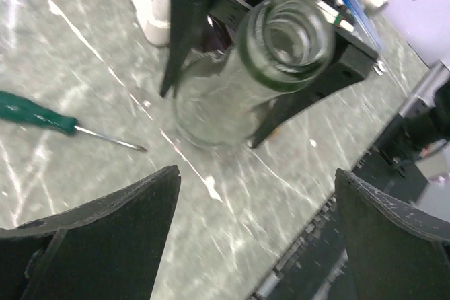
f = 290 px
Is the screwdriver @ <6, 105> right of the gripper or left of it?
That's left.
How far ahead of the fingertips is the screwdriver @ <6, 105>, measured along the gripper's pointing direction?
Around 11.8 cm to go.
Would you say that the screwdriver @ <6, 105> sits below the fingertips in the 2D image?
No.
